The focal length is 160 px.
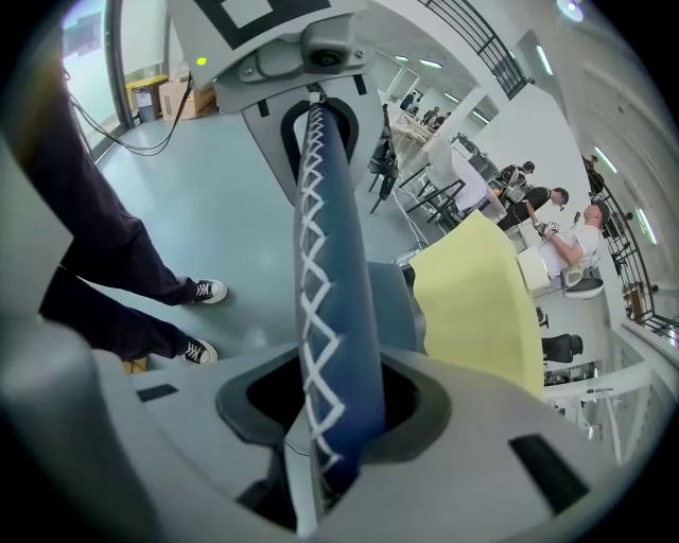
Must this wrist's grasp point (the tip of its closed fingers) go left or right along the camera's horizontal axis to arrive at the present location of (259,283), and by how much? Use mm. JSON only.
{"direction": "left", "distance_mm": 424}

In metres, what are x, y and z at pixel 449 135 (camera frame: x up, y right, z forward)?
(3.507, 3.034, 3.085)

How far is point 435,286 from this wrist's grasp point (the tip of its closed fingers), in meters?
0.722

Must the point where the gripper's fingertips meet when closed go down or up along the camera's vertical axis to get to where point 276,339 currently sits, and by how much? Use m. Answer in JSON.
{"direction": "down", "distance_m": 0.330}

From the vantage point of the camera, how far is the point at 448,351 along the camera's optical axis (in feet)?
1.755

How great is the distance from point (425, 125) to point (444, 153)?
151.97 inches

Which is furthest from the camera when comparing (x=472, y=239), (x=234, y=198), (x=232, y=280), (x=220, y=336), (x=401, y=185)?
(x=401, y=185)

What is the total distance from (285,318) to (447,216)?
7.861 feet

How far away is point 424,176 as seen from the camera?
214.5 centimetres

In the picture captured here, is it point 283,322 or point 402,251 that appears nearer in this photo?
point 283,322

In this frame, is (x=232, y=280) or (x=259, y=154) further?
(x=259, y=154)

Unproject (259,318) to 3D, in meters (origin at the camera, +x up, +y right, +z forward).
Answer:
(-0.281, -0.402, 0.755)

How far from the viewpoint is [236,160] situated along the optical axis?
109.4 cm

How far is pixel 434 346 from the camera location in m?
0.614

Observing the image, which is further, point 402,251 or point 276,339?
point 402,251

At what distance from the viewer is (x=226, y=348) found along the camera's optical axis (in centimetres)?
63.3

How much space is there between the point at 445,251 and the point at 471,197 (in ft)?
4.003

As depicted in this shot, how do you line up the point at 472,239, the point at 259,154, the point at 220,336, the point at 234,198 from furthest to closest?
the point at 259,154 > the point at 234,198 > the point at 220,336 > the point at 472,239

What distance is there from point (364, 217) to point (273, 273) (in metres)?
0.892

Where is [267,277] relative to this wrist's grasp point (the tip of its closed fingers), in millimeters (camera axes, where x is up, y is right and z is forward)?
(-20, -386, 755)

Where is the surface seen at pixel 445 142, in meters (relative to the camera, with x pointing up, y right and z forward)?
(1.089, 0.962, 1.059)

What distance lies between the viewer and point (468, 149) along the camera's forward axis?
8.934 ft

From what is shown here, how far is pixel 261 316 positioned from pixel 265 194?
33.67 inches

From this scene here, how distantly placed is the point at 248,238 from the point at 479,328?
120.6 centimetres

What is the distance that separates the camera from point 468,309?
0.484 meters

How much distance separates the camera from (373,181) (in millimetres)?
1495

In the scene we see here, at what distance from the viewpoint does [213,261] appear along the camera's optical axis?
2.509 feet
